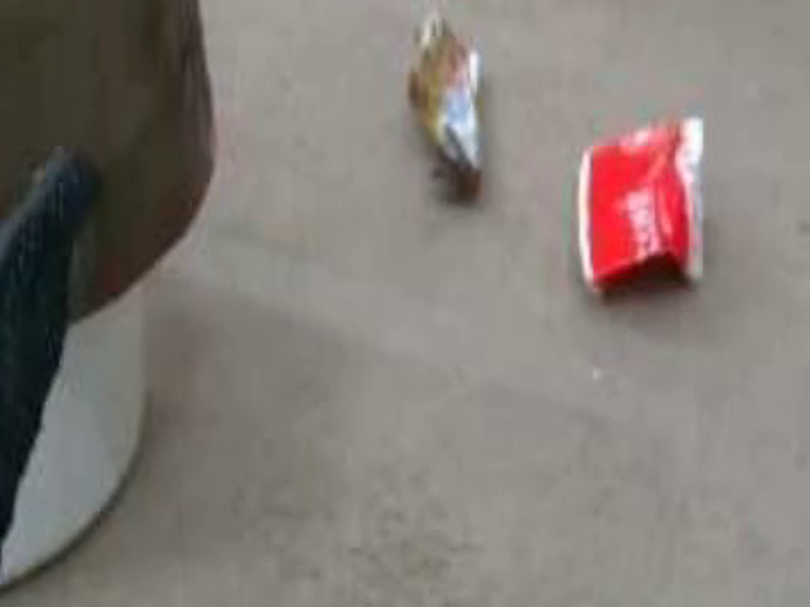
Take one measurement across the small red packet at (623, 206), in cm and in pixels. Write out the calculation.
True size: about 9.4 cm
Opposite edges: (578, 206), (701, 206)
Size in the image = 701 - 578 = 123 px
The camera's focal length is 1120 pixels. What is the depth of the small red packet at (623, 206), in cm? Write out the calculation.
Distance from the camera = focal length * true size / size in the image = 1120 * 9.4 / 123 = 85.6 cm
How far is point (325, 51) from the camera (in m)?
1.047
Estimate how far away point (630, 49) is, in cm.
110.4
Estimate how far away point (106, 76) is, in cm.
48.8
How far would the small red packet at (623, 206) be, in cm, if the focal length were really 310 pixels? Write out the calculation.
Distance from the camera = focal length * true size / size in the image = 310 * 9.4 / 123 = 23.7 cm
